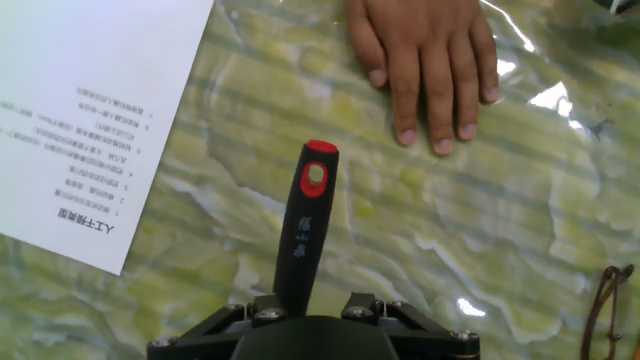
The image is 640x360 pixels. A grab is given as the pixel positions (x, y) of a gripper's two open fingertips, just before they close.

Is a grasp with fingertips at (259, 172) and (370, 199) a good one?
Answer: Yes

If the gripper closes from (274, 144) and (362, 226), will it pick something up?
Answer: Yes

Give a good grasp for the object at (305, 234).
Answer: [[269, 207], [346, 226]]

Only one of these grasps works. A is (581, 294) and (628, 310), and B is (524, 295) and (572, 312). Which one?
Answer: A

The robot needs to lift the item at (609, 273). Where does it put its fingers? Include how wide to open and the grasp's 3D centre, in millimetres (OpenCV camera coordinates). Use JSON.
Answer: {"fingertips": [[587, 296], [621, 302]], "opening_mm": 28, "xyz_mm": [233, 102, 375]}

